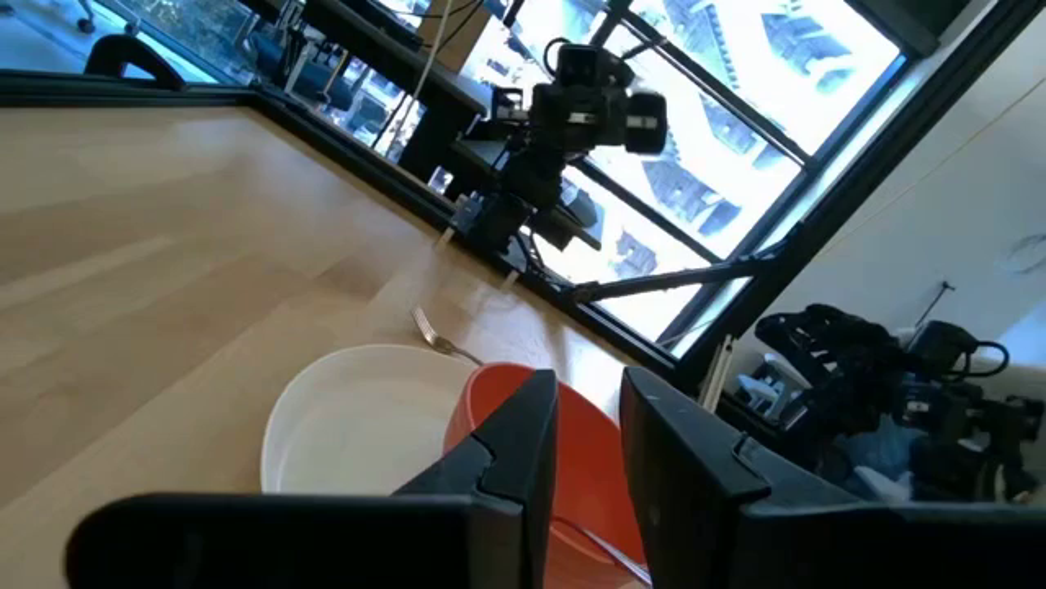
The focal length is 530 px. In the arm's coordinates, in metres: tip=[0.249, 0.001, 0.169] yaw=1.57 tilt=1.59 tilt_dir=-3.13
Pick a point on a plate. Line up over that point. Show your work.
Plate: at (353, 434)
Spot straight below the gripper: below the image
Error right in the image: about -0.020 m
Error up in the image: about 0.187 m
Image right, in the arm's axes = (cos(yaw), sin(yaw)) = (cos(1.57), sin(1.57)) = (0.001, 1.000)
Image up, in the arm's axes = (-sin(yaw), cos(yaw)) = (-1.000, 0.001)
Move = error right * image right + error up * image up = -0.020 * (0.001, 1.000) + 0.187 * (-1.000, 0.001) = (-0.187, -0.020) m
New position = tip + move = (0.249, 0.001) + (-0.187, -0.020) = (0.062, -0.019) m
Distance to move = sqrt((-0.187)^2 + (-0.020)^2) = 0.188 m
Lined up before the move (within 0.02 m)? 0.188 >= 0.02, so no
